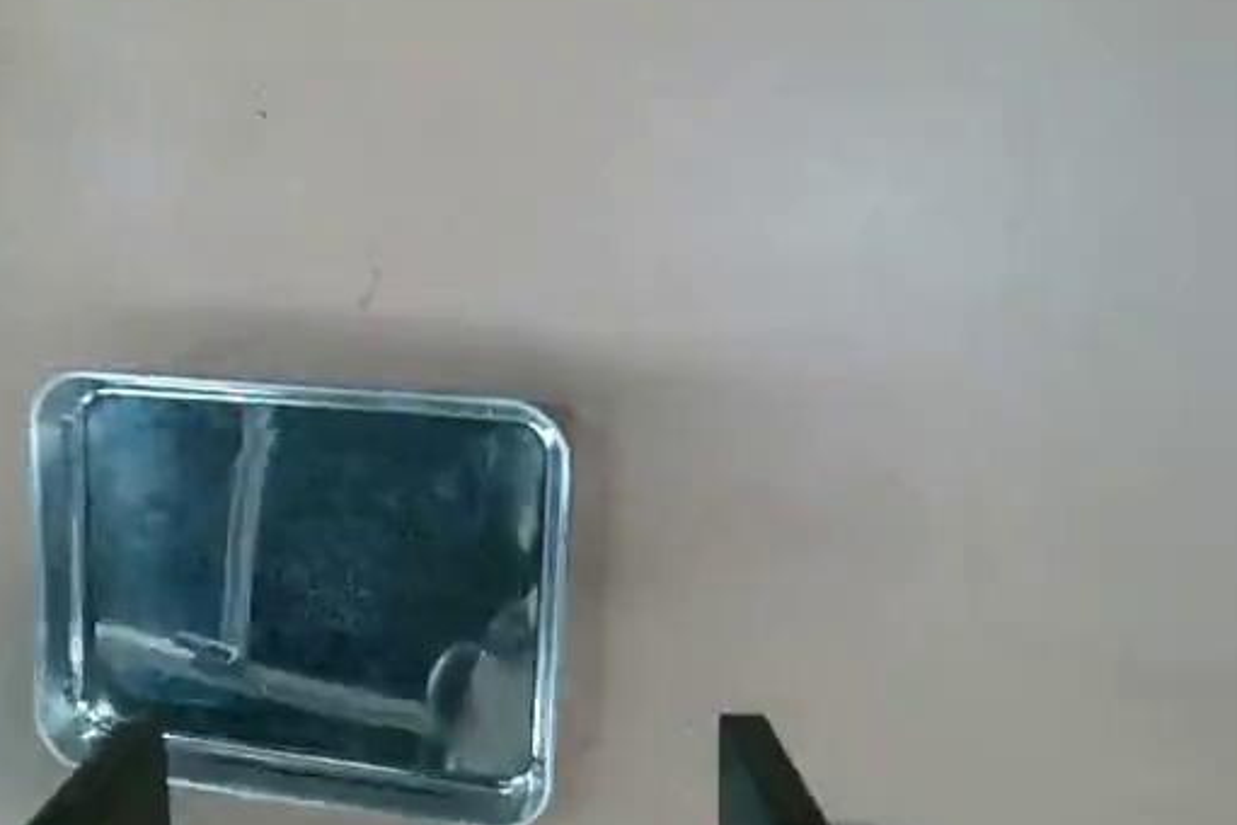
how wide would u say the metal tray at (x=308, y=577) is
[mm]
Maybe 266 millimetres.

